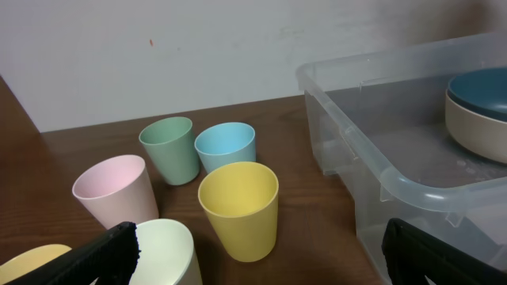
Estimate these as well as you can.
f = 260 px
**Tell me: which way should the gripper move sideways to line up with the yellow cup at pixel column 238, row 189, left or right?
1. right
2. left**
2.

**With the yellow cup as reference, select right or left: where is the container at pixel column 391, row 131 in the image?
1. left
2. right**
2.

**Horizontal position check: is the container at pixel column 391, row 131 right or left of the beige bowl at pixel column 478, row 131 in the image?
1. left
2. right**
1.

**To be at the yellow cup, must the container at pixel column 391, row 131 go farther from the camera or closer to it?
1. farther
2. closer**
2.

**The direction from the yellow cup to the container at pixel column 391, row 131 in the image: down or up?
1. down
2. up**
2.

